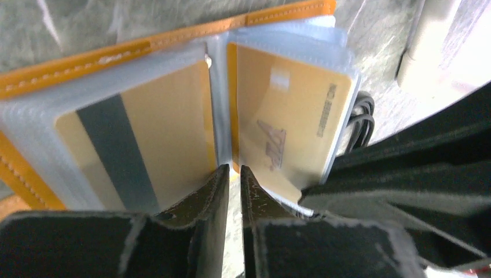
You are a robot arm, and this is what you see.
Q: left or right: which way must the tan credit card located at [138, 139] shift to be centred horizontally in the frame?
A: right
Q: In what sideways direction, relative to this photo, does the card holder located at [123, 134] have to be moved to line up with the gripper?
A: right
